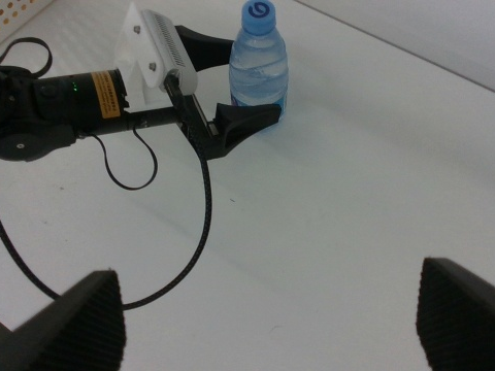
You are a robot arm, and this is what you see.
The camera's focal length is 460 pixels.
**Question:** How far does the hand need to go straight ahead to be even with the bottle near (259, 62) (inches)?
**Answer:** 15.2 inches

**Question:** Looking at the wrist camera feed, what's the up/down separation between the bottle near (259, 62) and the gripper's pointing line (inches)?
**Answer:** up: 1.1 inches

